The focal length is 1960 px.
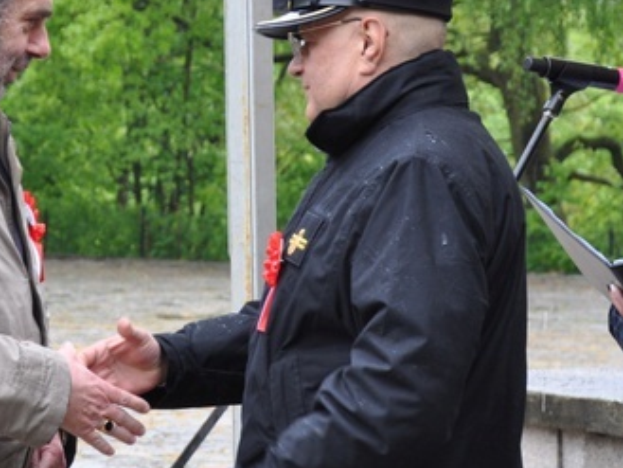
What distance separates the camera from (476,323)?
2994mm

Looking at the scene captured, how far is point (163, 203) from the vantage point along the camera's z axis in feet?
105

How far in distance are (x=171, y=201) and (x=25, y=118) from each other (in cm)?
313

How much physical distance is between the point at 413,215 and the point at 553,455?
3974mm

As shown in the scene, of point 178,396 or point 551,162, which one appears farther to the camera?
point 551,162

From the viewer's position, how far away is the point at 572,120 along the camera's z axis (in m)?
34.3

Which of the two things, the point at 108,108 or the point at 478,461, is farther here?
the point at 108,108

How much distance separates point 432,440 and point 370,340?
0.18 m

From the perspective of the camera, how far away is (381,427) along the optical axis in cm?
291

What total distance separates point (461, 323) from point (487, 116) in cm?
3282

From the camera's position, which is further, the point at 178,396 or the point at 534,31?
the point at 534,31

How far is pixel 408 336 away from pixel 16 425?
2.49 feet

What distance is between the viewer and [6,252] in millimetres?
3438

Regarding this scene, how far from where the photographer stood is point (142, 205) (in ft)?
102

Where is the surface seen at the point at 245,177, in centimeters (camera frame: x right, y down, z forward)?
(-16, -14, 483)

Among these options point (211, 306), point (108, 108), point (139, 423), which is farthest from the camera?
point (108, 108)

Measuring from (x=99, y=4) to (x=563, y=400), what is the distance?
848 inches

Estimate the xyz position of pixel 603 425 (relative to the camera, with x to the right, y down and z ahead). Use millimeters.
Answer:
(965, 635, 6579)

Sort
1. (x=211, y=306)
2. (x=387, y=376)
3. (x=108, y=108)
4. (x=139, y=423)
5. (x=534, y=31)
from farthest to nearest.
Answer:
1. (x=108, y=108)
2. (x=534, y=31)
3. (x=211, y=306)
4. (x=139, y=423)
5. (x=387, y=376)

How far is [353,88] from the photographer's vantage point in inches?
126

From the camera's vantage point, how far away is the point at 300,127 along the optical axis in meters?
31.8

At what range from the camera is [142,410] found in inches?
142

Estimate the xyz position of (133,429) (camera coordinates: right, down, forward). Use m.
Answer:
(-0.33, 0.36, 3.58)
